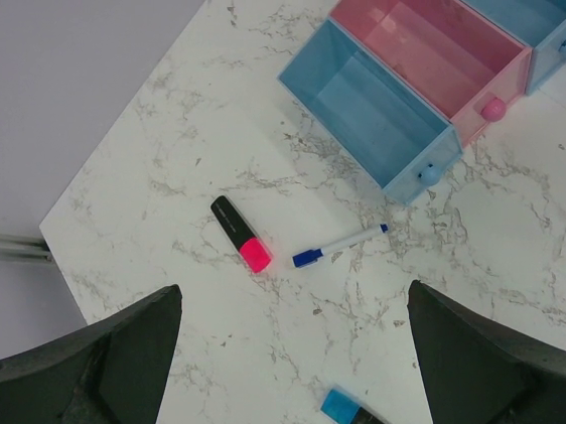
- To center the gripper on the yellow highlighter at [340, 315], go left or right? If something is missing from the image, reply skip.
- skip
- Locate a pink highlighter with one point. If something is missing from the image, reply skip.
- [242, 234]
